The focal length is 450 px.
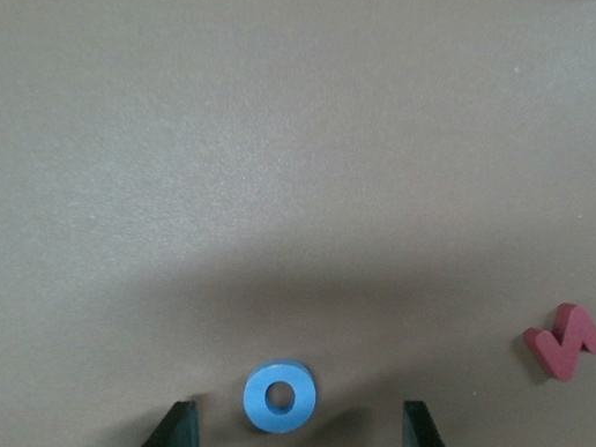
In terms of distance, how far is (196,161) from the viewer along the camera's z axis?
0.525 feet

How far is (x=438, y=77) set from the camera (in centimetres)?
16.7

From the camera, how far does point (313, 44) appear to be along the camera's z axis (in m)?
0.164

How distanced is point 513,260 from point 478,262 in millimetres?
14

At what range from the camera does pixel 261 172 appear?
16.1 centimetres

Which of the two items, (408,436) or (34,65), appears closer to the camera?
(408,436)

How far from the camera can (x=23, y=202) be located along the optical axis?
0.156 meters

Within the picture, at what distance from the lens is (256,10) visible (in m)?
0.163

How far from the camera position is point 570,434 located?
0.167m

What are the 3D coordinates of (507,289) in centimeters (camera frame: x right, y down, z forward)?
(8.1, 2.5, 16.7)

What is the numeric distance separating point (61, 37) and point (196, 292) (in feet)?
0.318

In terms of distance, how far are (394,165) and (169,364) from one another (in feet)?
0.353

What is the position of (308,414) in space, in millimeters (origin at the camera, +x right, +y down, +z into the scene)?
(4, 67, 154)

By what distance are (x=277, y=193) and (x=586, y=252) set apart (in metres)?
0.124

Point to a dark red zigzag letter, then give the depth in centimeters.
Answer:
[563,341], 16.1 centimeters

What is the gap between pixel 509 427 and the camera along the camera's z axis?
16.5 centimetres

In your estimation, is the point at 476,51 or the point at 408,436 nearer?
the point at 408,436

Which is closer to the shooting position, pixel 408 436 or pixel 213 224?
pixel 408 436
